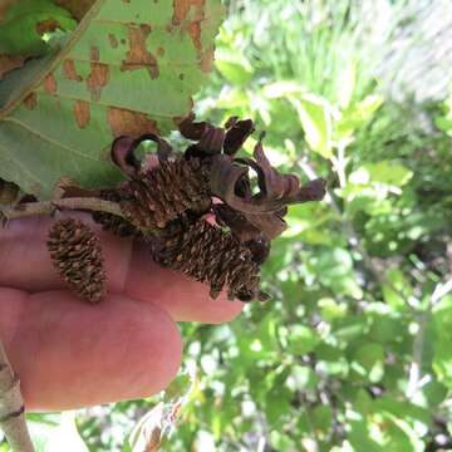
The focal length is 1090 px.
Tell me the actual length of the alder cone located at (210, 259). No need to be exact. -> It comes to about 2 centimetres.
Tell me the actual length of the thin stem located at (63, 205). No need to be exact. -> It comes to about 2 centimetres.
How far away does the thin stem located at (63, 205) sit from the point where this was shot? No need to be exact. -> The thin stem located at (63, 205) sits about 17 centimetres away.
